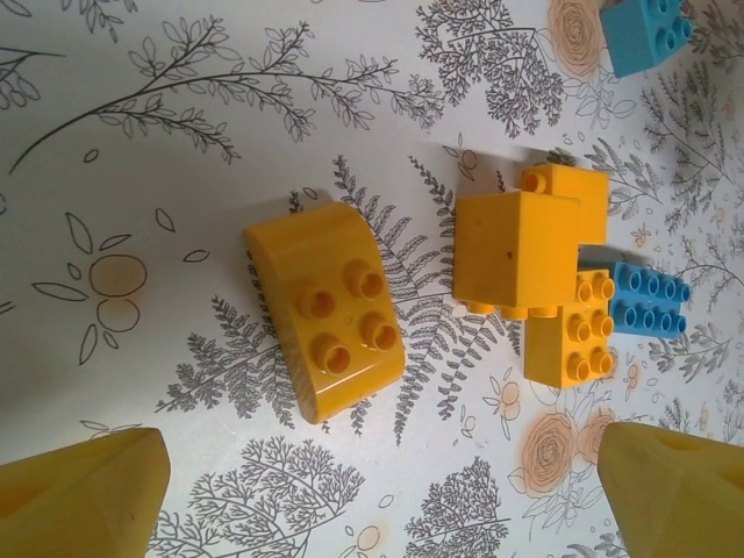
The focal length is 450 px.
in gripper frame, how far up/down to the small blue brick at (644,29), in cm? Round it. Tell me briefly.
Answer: Move the gripper 9 cm up.
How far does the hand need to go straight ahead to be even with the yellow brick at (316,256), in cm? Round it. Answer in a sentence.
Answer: The approach-axis offset between the TCP and the yellow brick at (316,256) is 4 cm.
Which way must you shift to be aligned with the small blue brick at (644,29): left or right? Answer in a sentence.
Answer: Compared with the jaws, the small blue brick at (644,29) is off to the right.
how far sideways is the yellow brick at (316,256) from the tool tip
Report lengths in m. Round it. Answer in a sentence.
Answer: In the left-right direction, the yellow brick at (316,256) is displaced from the claw by 0.02 m to the left.
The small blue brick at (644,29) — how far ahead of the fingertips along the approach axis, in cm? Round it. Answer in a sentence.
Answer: The remaining forward travel before the fingers are even with the small blue brick at (644,29) is 16 cm.
